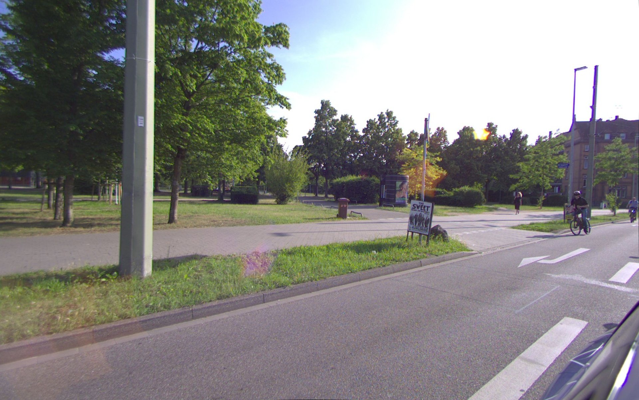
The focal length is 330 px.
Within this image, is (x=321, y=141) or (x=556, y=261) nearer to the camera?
(x=556, y=261)

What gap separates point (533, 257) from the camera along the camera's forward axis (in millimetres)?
8195

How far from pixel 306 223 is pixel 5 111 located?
8890 mm

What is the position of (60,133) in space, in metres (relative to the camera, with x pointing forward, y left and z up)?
(8.70, 6.72, 1.59)

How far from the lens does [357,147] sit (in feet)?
162

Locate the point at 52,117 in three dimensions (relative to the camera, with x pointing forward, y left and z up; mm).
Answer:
(8787, 6980, 2001)

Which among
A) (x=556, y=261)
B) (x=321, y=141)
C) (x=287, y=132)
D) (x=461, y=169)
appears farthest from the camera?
(x=461, y=169)

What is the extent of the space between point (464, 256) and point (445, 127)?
1983 inches

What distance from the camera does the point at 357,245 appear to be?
812 centimetres

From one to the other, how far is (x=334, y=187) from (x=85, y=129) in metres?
30.8

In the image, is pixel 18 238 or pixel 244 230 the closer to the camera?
pixel 18 238

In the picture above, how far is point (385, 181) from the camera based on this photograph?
28.4m

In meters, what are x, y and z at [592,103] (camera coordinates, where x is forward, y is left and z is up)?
(24.61, -20.65, 6.65)

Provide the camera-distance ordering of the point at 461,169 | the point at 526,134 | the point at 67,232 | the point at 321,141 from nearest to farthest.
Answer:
the point at 67,232 < the point at 321,141 < the point at 461,169 < the point at 526,134

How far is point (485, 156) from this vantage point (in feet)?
183

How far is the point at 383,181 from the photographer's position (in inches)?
1134

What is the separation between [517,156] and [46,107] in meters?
60.4

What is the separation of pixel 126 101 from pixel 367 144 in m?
54.5

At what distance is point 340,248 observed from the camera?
7.56m

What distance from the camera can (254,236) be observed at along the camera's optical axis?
29.2 feet

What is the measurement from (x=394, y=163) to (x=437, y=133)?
1107 cm

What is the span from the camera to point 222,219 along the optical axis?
12.8 m

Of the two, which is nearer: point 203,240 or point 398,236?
point 203,240
